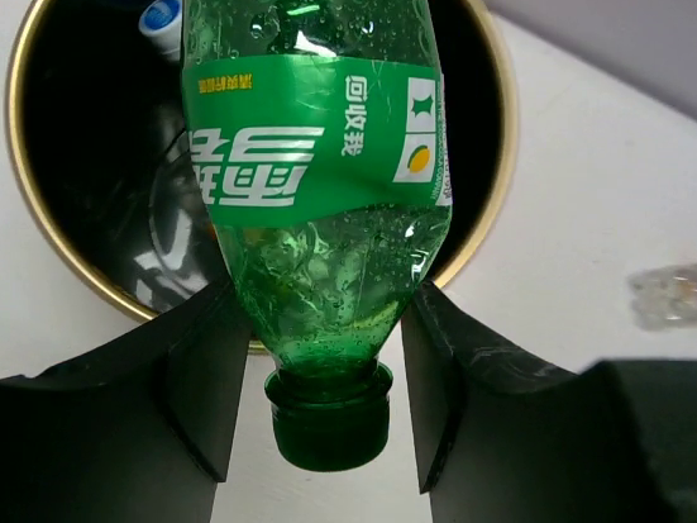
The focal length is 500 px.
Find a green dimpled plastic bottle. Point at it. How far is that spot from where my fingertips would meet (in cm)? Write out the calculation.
Where the fingertips would meet: pixel (326, 280), depth ≈ 14.9 cm
Green dimpled plastic bottle: pixel (313, 93), depth ≈ 9.4 cm
Ahead = object depth − fingertip depth = 9.4 − 14.9 = -5.5 cm
Right of the fingertips ≈ -0.1 cm
Down from the fingertips ≈ -4.1 cm
Total distance = √(ahead² + right² + down²) = √((-5.5)² + (-0.1)² + (-4.1)²) = 6.9 cm
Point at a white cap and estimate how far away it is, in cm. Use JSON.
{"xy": [161, 19], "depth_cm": 26.4}
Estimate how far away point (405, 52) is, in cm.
10.3
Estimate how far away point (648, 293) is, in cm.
51.6
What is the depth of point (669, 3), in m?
0.464
